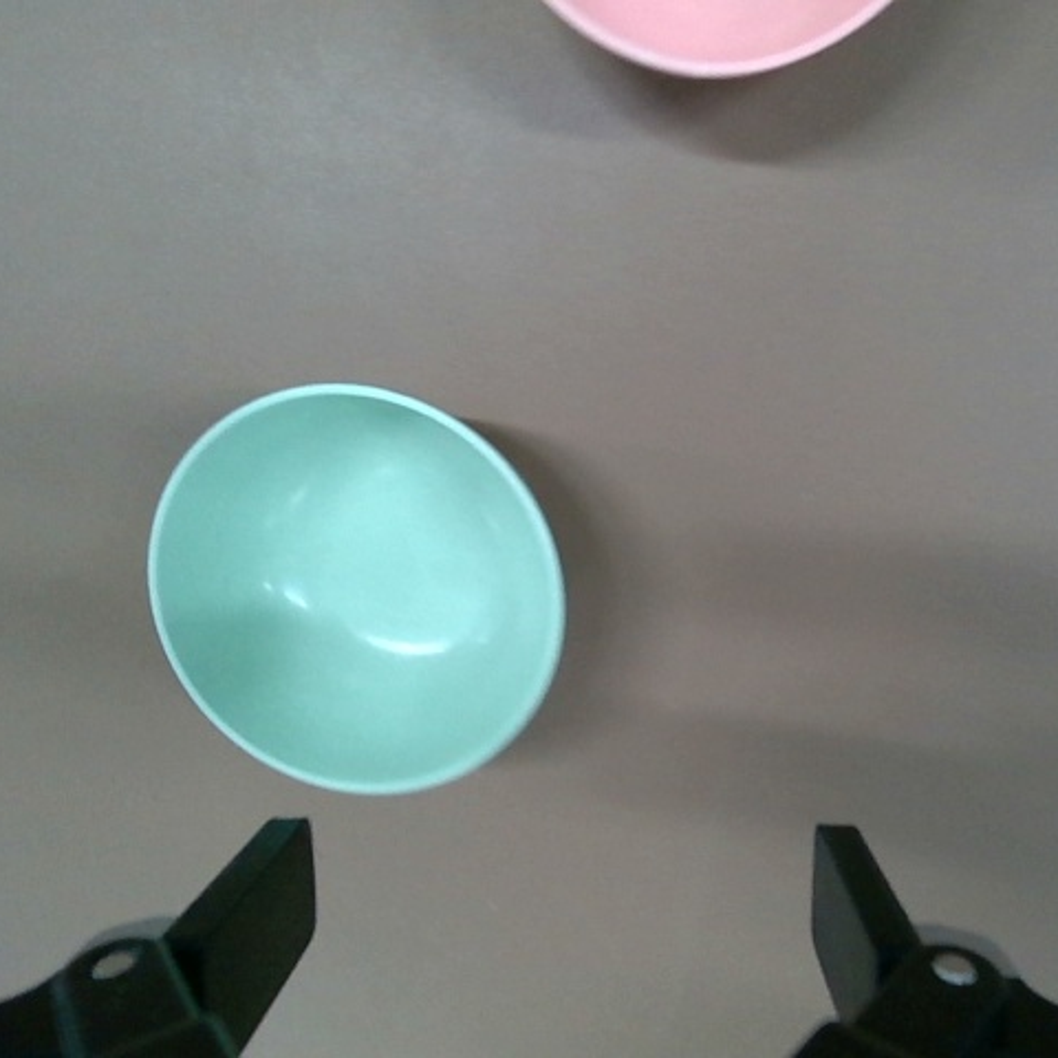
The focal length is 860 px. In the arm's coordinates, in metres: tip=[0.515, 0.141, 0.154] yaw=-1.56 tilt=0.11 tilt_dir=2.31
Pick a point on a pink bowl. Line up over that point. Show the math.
Pink bowl: pixel (693, 38)
Going straight down, the gripper lands at: (629, 612)
Error right in the image ~ 0.022 m
Error up in the image ~ 0.190 m
Image right, in the arm's axes = (cos(yaw), sin(yaw)) = (cos(-1.56), sin(-1.56)) = (0.011, -1.000)
Image up, in the arm's axes = (-sin(yaw), cos(yaw)) = (1.000, 0.011)
Move = error right * image right + error up * image up = 0.022 * (0.011, -1.000) + 0.190 * (1.000, 0.011) = (0.190, -0.020) m
Goal = tip + move = (0.515, 0.141) + (0.190, -0.020) = (0.705, 0.121) m
Distance to move = sqrt(0.190**2 + (-0.020)**2) = 0.191 m
Lined up to begin with (within 0.02 m)? 0.191 >= 0.02, so no
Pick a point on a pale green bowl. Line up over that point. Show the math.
Pale green bowl: pixel (353, 574)
Going straight down, the gripper lands at: (629, 612)
Error right in the image ~ -0.104 m
Error up in the image ~ 0.014 m
Image right, in the arm's axes = (cos(yaw), sin(yaw)) = (cos(-1.56), sin(-1.56)) = (0.011, -1.000)
Image up, in the arm's axes = (-sin(yaw), cos(yaw)) = (1.000, 0.011)
Move = error right * image right + error up * image up = -0.104 * (0.011, -1.000) + 0.014 * (1.000, 0.011) = (0.013, 0.104) m
Goal = tip + move = (0.515, 0.141) + (0.013, 0.104) = (0.528, 0.245) m
Distance to move = sqrt(0.013**2 + 0.104**2) = 0.105 m
Lined up to begin with (within 0.02 m)? 0.105 >= 0.02, so no
